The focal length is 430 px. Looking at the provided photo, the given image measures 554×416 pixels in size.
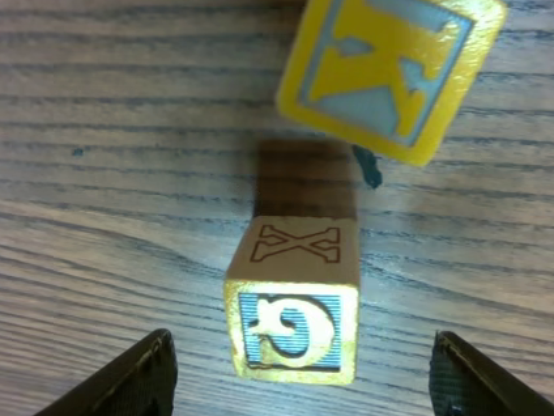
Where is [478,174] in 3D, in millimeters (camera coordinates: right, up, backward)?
(51, 9, -105)

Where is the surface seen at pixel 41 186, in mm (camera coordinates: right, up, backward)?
(-68, 6, -126)

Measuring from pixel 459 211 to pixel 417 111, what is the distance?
0.049 meters

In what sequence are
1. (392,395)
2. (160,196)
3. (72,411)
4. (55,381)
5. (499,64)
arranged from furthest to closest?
(55,381) → (392,395) → (160,196) → (499,64) → (72,411)

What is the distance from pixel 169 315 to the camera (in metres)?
0.141

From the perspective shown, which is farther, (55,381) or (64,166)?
(55,381)

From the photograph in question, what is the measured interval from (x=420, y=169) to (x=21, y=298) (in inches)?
5.30

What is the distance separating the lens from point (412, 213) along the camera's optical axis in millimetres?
112

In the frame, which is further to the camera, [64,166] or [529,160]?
[64,166]

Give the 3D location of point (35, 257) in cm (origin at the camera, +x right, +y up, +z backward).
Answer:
(-7.6, -1.5, -13.8)

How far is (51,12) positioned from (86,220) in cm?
5.7

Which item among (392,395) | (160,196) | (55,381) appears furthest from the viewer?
(55,381)

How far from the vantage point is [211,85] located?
10.6 cm

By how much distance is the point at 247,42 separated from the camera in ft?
0.327

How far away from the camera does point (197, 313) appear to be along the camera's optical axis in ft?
0.454

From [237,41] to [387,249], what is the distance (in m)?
0.068

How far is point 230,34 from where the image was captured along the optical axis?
9.9 centimetres

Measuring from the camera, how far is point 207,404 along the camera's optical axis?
0.157 metres

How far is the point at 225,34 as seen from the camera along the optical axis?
100mm

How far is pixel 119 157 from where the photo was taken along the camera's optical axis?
11.8cm

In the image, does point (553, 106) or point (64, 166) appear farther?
point (64, 166)

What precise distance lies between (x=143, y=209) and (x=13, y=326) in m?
0.073

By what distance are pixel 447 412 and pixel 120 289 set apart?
102 millimetres
